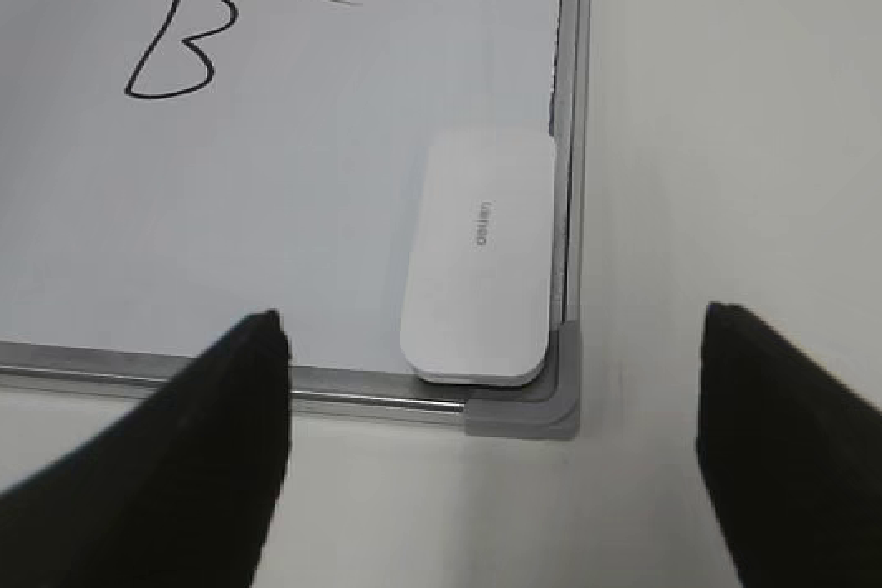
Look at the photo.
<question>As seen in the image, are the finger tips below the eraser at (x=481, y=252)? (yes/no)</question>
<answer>Yes</answer>
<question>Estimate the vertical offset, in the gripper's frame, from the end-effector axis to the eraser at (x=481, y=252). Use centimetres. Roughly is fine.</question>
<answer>down: 10</answer>
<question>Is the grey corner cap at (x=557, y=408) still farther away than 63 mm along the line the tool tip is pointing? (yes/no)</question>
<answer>Yes</answer>
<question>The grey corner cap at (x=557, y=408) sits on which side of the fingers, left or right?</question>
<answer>right</answer>
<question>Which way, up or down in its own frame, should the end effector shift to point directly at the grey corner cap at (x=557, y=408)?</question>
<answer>down</answer>
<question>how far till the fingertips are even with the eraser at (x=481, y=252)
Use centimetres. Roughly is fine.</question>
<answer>22</answer>
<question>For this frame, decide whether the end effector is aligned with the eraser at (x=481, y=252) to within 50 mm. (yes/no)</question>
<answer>No</answer>
